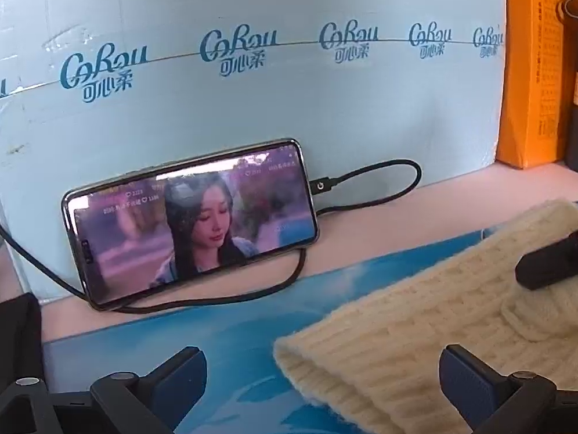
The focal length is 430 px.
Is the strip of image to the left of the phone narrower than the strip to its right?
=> yes
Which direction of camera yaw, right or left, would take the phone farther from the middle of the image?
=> right
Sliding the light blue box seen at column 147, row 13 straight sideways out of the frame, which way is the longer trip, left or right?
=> right
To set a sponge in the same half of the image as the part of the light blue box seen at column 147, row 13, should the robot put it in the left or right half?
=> left
